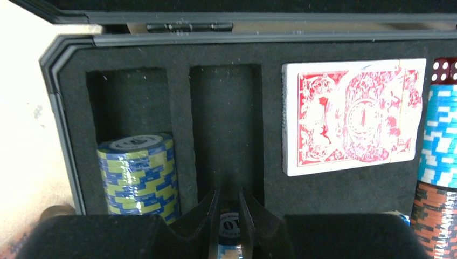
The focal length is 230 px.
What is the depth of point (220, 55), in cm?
12.4
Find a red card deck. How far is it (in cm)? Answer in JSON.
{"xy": [353, 116], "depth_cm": 13.6}
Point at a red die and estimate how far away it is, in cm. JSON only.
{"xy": [444, 70], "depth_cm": 15.7}
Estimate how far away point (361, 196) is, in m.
0.161
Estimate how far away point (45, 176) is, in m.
0.171
